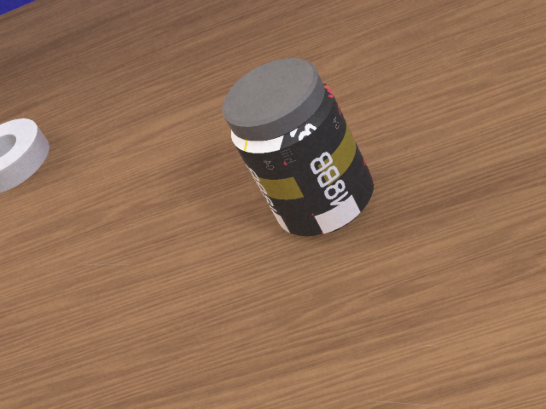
What distance separates pixel 287,151 from the jar located at 298,146? -> 0.7 centimeters
What's the range from the camera to pixel 296,192? -> 63.7 centimeters
Determine whether the jar located at 298,146 is positioned at a distance of less than 40 centimeters from the camera. Answer yes or no. -> no
Work out how far pixel 258,168 is from the camera's viewpoint. -> 63.3 centimeters
Give the depth of pixel 153,354 relative to the camera. -> 65.0 centimeters
